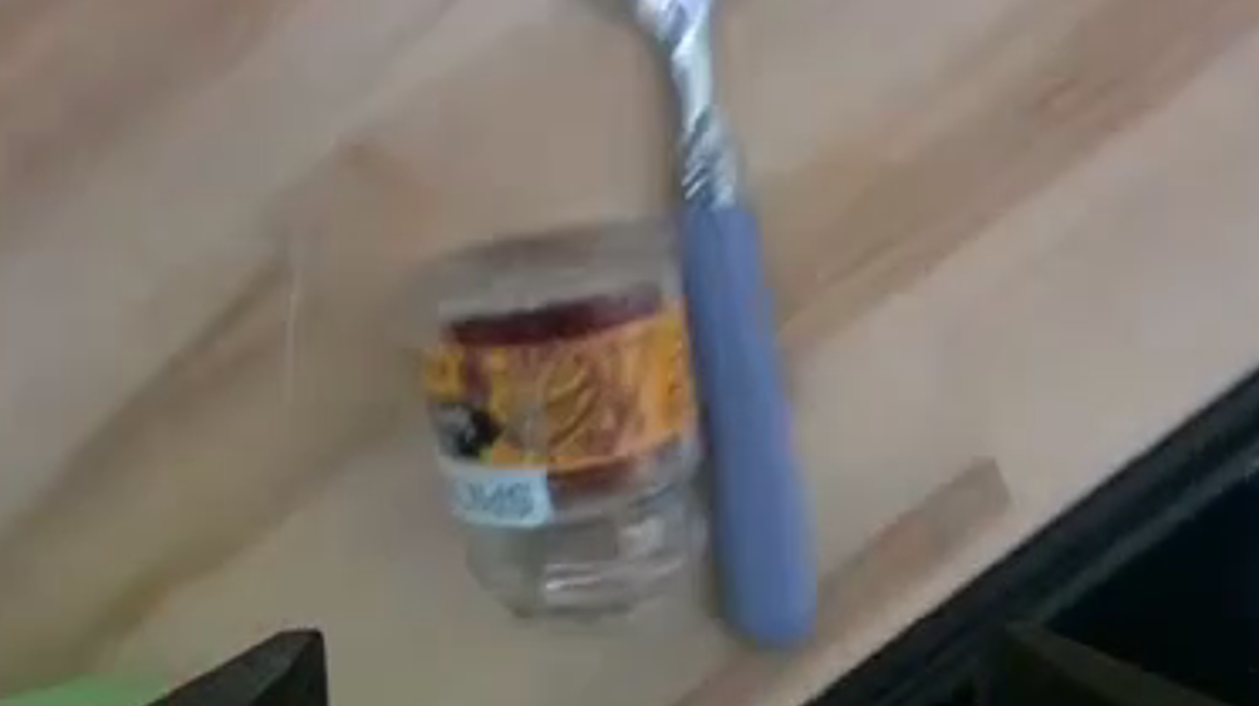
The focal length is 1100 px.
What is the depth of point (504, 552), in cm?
17.2
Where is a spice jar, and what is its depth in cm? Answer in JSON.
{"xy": [558, 346], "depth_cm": 15.6}
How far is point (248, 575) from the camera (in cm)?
19.6
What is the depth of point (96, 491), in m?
0.185
